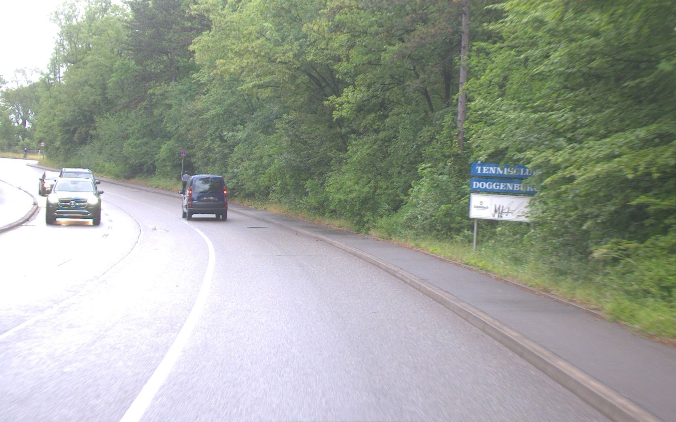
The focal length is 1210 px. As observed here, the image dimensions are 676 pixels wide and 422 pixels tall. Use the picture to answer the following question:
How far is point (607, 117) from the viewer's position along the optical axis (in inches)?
746

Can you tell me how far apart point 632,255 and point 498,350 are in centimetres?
446

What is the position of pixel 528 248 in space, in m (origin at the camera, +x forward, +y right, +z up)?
(22.93, 3.66, -0.79)

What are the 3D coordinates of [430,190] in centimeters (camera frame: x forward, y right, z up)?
(3104, 242, 43)

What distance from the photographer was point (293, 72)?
40.2 meters

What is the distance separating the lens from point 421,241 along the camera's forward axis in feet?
95.9

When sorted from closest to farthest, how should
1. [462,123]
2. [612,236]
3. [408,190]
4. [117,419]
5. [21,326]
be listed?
[117,419] → [21,326] → [612,236] → [462,123] → [408,190]

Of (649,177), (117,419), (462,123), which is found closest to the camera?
(117,419)

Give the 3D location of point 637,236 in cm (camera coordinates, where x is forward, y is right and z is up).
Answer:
(1685, 422, -41)

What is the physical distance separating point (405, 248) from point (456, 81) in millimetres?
8264

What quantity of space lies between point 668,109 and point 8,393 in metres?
14.4

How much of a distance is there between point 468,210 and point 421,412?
801 inches

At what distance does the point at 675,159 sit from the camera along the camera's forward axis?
1454cm

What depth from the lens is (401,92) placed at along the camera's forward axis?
41.1 meters

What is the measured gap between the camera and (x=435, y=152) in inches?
1299

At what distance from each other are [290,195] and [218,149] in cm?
1677

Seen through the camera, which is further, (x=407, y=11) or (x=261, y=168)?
(x=261, y=168)

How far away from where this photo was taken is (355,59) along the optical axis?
39.9m

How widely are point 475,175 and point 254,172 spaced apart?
2995cm

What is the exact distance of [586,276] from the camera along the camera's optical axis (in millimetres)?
17600

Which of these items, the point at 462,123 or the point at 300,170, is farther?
the point at 300,170

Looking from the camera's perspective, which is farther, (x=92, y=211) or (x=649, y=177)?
(x=92, y=211)

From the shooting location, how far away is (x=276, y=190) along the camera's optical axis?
2291 inches
